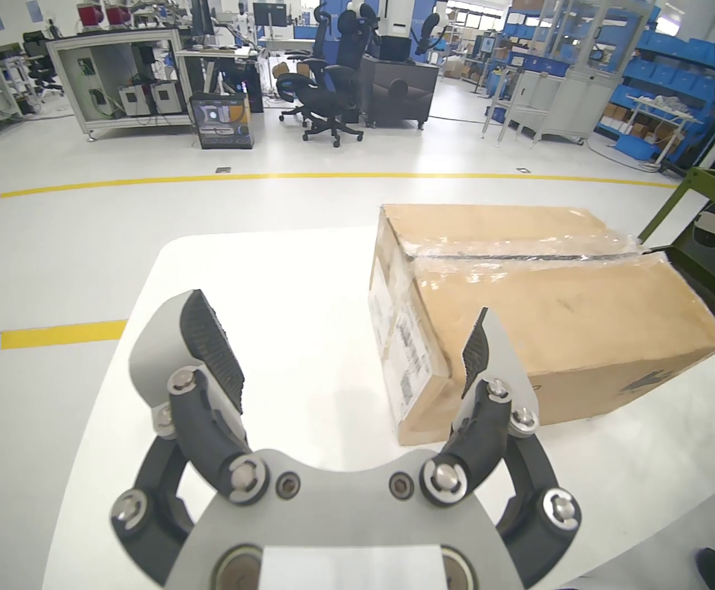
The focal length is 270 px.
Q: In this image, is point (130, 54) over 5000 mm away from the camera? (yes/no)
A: no
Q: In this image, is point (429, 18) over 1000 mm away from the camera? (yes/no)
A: yes
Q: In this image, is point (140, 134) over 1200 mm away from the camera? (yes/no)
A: yes
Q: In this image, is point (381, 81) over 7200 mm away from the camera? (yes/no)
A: no
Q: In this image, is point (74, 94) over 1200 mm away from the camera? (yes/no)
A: yes
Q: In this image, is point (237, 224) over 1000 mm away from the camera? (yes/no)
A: yes
